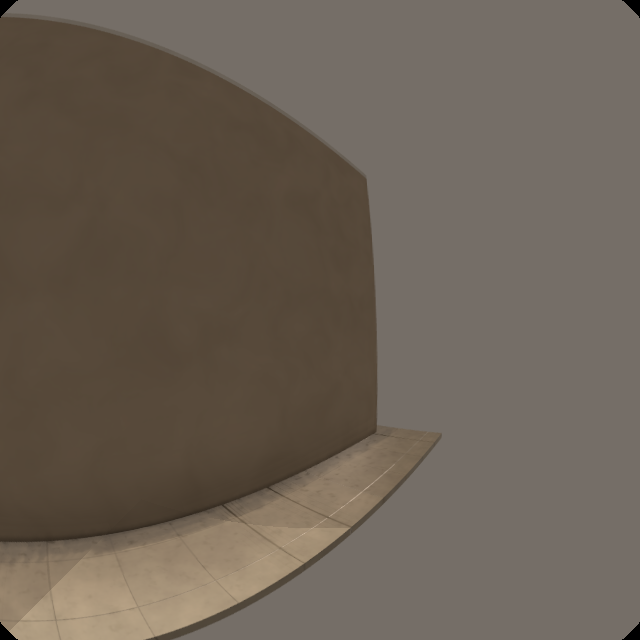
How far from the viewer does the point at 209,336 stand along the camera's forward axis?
119.1cm

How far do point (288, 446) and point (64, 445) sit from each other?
4.089 feet

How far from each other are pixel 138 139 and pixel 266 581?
1957 mm

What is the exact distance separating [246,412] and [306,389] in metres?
0.476

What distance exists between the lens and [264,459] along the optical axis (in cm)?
136.2

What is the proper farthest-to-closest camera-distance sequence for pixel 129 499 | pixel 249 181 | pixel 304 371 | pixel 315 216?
pixel 315 216 > pixel 304 371 > pixel 249 181 > pixel 129 499

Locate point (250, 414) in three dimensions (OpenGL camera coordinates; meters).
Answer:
(-0.373, -0.507, -1.330)

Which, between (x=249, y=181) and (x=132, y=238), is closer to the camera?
(x=132, y=238)

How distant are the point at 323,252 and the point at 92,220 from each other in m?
1.511

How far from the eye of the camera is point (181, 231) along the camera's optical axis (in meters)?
1.090

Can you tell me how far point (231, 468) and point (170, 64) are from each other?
7.935 ft

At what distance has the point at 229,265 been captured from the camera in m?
1.300

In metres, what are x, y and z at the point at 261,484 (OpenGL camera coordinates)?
(-0.342, -0.960, -1.319)

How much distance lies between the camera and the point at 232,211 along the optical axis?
1.319 metres

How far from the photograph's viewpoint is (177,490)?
3.090ft

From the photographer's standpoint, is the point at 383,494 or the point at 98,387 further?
the point at 383,494

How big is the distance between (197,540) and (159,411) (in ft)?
1.992

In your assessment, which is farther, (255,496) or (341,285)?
(341,285)

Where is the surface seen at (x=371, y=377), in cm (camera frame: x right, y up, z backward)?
(46.6, -52.1, -233.4)

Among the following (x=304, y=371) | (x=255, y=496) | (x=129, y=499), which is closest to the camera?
(x=129, y=499)

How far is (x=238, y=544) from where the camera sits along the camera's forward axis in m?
0.803

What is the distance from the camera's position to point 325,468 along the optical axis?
1.631 meters

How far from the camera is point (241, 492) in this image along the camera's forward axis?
1209 millimetres
